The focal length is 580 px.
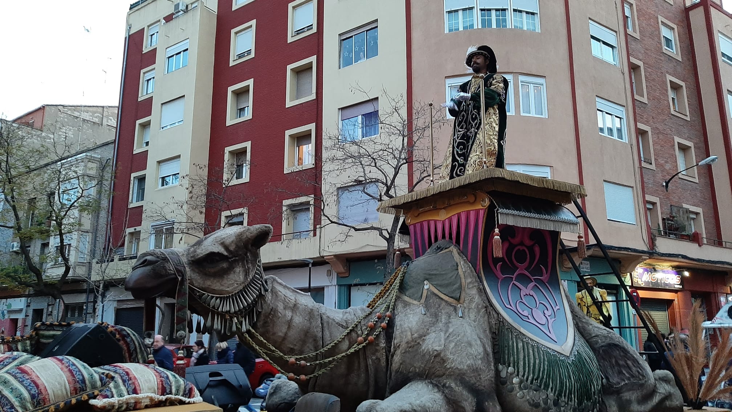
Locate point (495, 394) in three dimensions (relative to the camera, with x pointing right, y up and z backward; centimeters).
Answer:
(94, -137, -426)

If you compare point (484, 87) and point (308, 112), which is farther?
point (308, 112)

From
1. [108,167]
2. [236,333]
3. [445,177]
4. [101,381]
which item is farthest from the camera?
[108,167]

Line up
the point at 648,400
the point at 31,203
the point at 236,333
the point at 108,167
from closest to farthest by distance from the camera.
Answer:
the point at 236,333 → the point at 648,400 → the point at 31,203 → the point at 108,167

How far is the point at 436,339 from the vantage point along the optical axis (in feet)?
13.8

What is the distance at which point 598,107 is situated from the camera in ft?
66.3

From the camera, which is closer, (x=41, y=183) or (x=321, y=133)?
(x=321, y=133)

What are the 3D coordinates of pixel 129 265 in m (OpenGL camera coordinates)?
(-10.65, -2.66, -26.28)

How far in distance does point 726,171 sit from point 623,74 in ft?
24.0

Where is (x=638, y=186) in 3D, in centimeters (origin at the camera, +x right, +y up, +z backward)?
(943, 69, -2023)

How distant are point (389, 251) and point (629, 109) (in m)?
11.6

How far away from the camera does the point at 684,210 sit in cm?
2252

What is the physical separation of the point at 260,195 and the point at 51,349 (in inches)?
789

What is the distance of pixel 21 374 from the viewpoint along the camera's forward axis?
9.11ft

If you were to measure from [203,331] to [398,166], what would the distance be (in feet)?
41.7

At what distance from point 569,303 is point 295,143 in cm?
1866

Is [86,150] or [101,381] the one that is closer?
[101,381]

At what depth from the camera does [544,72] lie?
1892 cm

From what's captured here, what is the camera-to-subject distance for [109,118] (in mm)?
39125

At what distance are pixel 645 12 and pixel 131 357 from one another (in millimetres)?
25694

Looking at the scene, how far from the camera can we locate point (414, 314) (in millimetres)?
4477

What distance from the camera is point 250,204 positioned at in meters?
23.6

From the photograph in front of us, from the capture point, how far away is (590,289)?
6.41m
